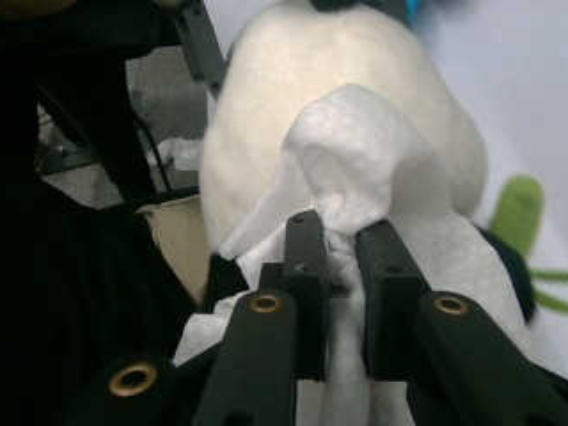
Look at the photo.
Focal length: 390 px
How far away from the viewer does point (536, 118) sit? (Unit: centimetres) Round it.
Roughly 29 centimetres from the viewpoint.
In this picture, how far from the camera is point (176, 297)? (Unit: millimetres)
I'd estimate 381 millimetres.
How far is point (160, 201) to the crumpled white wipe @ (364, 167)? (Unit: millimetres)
About 511 millimetres.
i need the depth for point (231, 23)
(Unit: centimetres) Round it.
Close to 43 centimetres.
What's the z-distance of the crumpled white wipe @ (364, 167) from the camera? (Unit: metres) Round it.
Roughly 0.09 metres.
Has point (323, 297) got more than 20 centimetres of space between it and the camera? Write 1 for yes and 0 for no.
0
